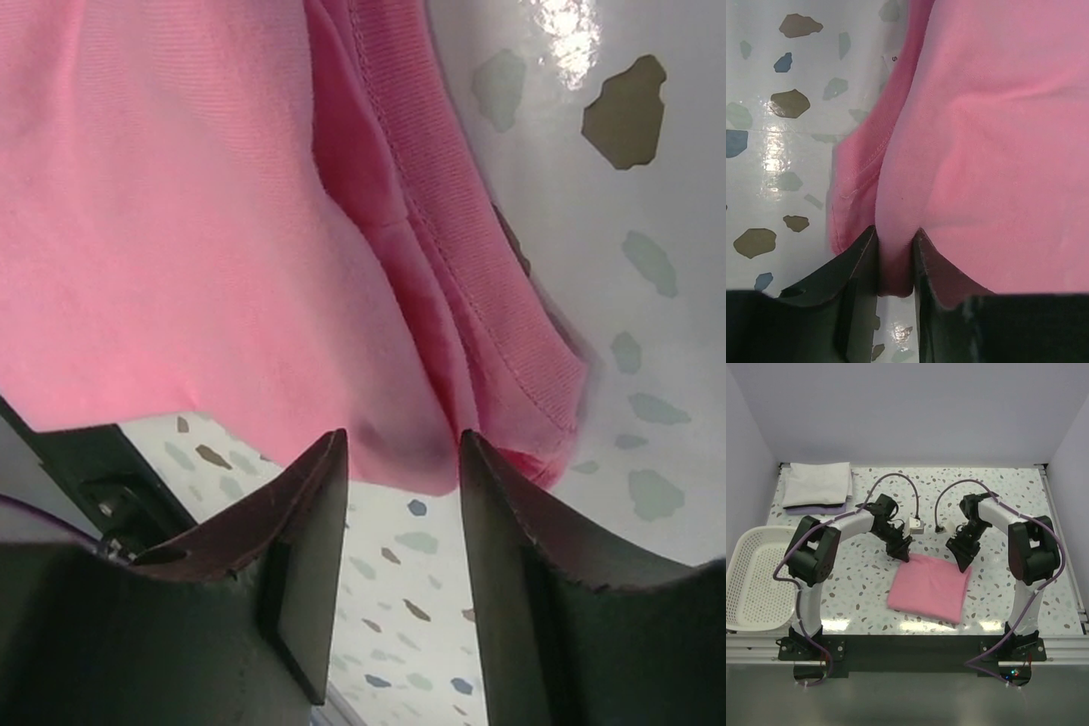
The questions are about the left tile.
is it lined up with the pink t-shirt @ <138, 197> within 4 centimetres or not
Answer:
No.
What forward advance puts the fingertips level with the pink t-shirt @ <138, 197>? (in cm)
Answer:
4 centimetres.
